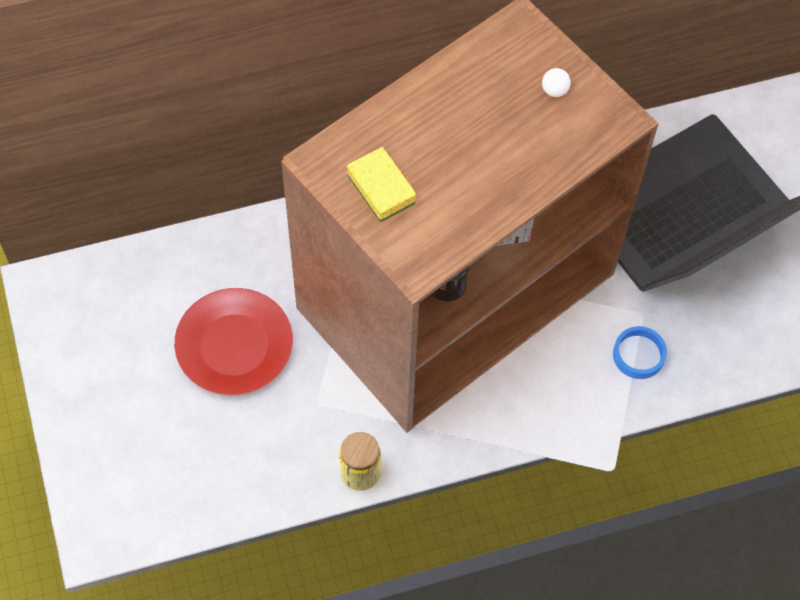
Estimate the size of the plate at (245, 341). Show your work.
Physical size ~ 20.6 cm
Edge pixels: (174, 341), (292, 341)
Size in pixels = 292 - 174 = 118 px
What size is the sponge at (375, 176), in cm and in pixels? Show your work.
Physical size ~ 10.0 cm
Edge pixels: (362, 157), (400, 211)
Size in pixels = sqrt((400 - 362)**2 + (211 - 157)**2) = 66 px
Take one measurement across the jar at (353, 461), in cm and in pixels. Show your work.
Physical size ~ 6.7 cm
Edge pixels: (339, 461), (380, 461)
Size in pixels = 380 - 339 = 41 px
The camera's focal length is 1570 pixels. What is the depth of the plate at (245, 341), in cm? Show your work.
Distance from the camera = focal length * physical size / size in pixels = 1570 * 20.6 / 118 = 274.1 cm
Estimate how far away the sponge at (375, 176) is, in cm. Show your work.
Distance from the camera = focal length * physical size / size in pixels = 1570 * 10.0 / 66 = 237.9 cm
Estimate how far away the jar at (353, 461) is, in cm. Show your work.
Distance from the camera = focal length * physical size / size in pixels = 1570 * 6.7 / 41 = 256.6 cm
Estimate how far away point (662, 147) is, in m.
2.93
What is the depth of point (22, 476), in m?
3.60
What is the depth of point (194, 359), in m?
2.73
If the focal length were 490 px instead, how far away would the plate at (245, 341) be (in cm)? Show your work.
Distance from the camera = focal length * physical size / size in pixels = 490 * 20.6 / 118 = 85.5 cm
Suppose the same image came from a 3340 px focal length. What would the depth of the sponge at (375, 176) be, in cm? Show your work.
Distance from the camera = focal length * physical size / size in pixels = 3340 * 10.0 / 66 = 506.1 cm
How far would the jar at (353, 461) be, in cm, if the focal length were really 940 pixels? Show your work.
Distance from the camera = focal length * physical size / size in pixels = 940 * 6.7 / 41 = 153.6 cm
